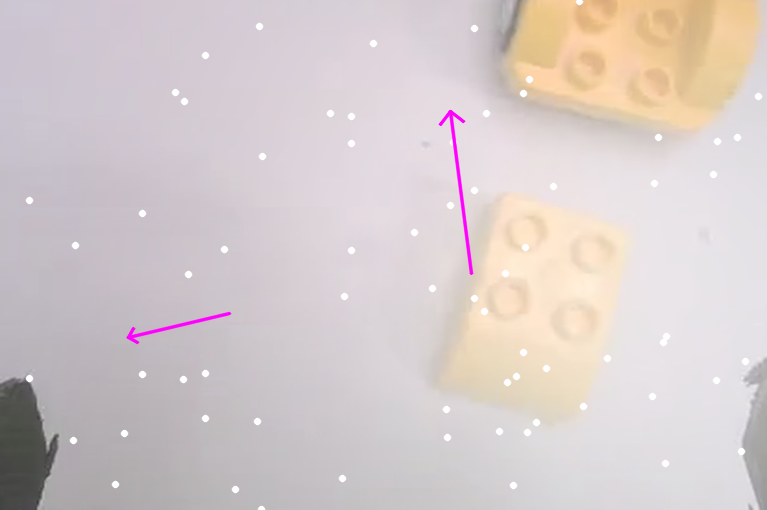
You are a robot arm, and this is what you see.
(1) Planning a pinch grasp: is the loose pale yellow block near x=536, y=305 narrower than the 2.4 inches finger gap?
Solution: Yep
